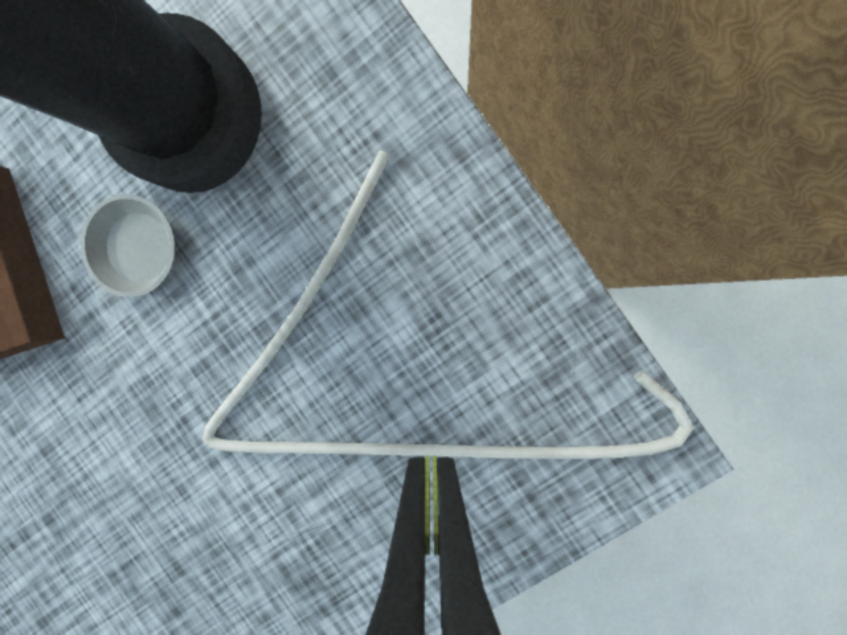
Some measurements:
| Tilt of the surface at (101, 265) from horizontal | 47 degrees |
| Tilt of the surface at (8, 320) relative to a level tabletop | 0 degrees |
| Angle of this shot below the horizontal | 84 degrees |
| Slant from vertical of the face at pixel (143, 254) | 90 degrees |
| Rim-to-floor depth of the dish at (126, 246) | 0.3 inches |
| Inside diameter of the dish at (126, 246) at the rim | 2.1 inches |
